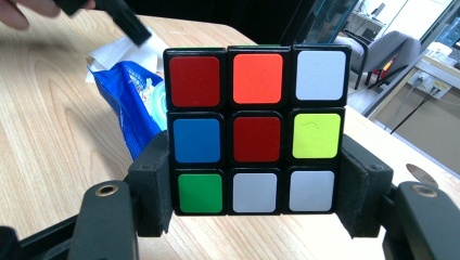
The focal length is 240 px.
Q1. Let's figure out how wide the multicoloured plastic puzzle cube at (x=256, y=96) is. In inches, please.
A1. The multicoloured plastic puzzle cube at (x=256, y=96): about 2.3 inches.

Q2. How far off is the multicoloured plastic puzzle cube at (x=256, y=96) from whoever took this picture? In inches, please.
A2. The camera is 3.0 inches from the multicoloured plastic puzzle cube at (x=256, y=96).

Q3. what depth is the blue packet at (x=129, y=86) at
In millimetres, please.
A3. Close to 190 millimetres.

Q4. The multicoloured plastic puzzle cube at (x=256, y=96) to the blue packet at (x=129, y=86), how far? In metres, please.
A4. It's about 0.147 metres.

